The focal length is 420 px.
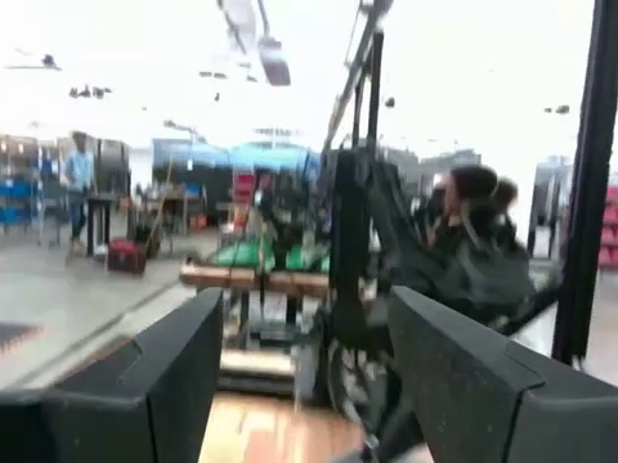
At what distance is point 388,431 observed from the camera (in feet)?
1.156

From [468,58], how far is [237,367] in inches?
171.70

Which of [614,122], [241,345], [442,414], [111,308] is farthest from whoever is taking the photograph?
[111,308]

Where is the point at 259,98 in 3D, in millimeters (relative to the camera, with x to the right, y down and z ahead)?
(-647, -1712, 5336)

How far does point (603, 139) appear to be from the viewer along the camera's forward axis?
0.660 metres

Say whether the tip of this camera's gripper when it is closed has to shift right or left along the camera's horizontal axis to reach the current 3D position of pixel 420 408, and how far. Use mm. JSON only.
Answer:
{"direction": "right", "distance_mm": 23}

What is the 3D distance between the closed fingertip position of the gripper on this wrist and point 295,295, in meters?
1.655

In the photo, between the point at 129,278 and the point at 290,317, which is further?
the point at 129,278

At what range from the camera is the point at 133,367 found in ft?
0.202

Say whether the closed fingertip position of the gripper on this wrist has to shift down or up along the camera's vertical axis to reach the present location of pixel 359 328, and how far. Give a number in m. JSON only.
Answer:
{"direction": "down", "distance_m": 0.134}

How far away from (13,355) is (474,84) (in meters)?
4.668

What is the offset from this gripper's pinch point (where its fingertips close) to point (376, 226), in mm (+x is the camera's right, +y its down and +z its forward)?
(88, -26, 457)

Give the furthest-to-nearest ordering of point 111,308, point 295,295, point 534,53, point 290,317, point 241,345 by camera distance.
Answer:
point 534,53 > point 111,308 > point 290,317 > point 241,345 > point 295,295

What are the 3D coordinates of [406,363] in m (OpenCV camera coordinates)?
(0.022, 0.030, 0.096)

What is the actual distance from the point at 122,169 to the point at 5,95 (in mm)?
1630

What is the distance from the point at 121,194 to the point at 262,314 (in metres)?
3.566

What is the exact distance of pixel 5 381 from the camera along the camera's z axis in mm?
2270

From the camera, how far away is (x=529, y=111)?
175.80 inches

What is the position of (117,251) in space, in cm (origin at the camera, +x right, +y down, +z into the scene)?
(-244.1, 25.4, 511.8)

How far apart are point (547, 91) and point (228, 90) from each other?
11.716 ft

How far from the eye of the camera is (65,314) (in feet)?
11.376

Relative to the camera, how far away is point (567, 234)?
2.269ft

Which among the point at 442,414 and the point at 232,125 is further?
the point at 232,125

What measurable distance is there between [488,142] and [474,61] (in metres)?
0.826

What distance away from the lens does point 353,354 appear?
0.683 meters

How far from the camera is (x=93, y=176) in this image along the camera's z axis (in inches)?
213.25
